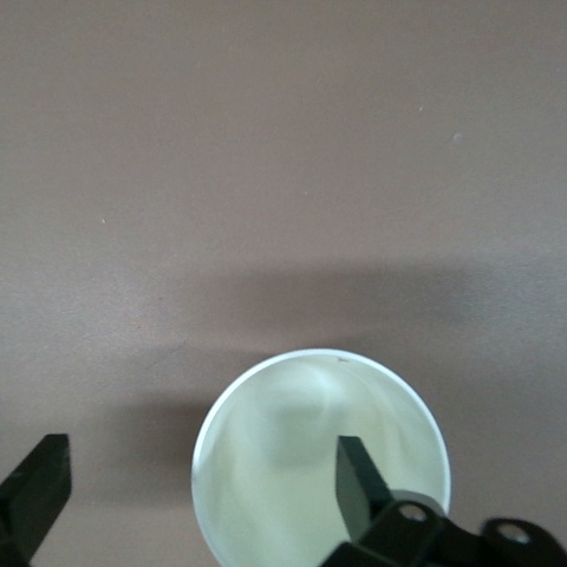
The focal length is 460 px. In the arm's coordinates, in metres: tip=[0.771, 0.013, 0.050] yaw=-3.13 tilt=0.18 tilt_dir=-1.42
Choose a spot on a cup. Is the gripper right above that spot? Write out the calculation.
Cup: at (264, 467)
Where the gripper would land: (203, 461)
Error right in the picture ≈ 0.023 m
Error up in the picture ≈ -0.017 m
Picture right, in the arm's axes = (cos(yaw), sin(yaw)) = (cos(-3.13), sin(-3.13)) = (-1.000, -0.012)
Picture up, in the arm's axes = (-sin(yaw), cos(yaw)) = (0.012, -1.000)
Move = error right × picture right + error up × picture up = 0.023 × (-1.000, -0.012) + (-0.017) × (0.012, -1.000) = (-0.023, 0.017) m
New position = tip + move = (0.771, 0.013) + (-0.023, 0.017) = (0.748, 0.030) m
Length of the move = √((-0.023)² + 0.017²) = 0.029 m
Lined up (within 0.02 m)? 0.029 ≥ 0.02, so no
